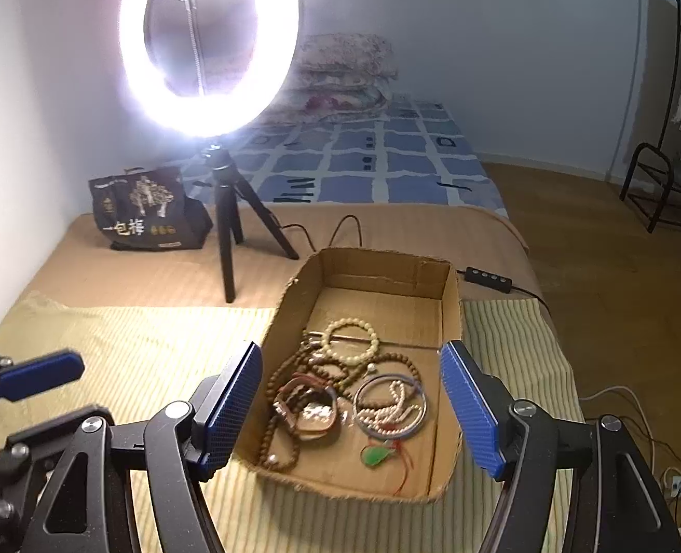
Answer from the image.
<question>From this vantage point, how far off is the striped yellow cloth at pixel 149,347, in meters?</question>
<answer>Close to 0.355 m.</answer>
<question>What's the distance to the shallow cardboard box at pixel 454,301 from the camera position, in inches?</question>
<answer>Its depth is about 12.5 in.</answer>
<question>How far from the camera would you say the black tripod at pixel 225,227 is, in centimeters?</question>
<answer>Around 38.9 cm.</answer>
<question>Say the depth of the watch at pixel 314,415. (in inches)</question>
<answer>11.2 in or so.</answer>
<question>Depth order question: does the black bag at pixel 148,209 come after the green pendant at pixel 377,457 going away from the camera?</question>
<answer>Yes</answer>
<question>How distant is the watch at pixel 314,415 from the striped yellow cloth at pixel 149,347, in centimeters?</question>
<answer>About 23.6 cm, straight-line.</answer>
